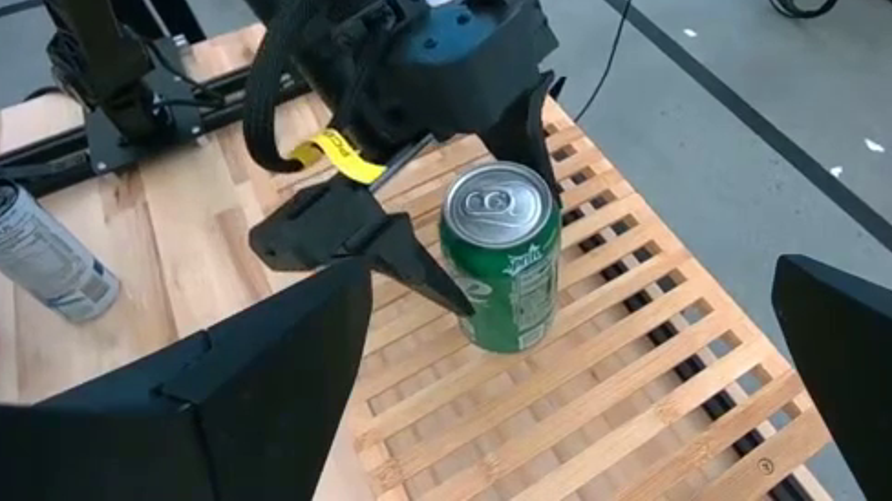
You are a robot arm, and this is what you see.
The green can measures 0.058 metres across.
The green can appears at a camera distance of 0.294 metres.
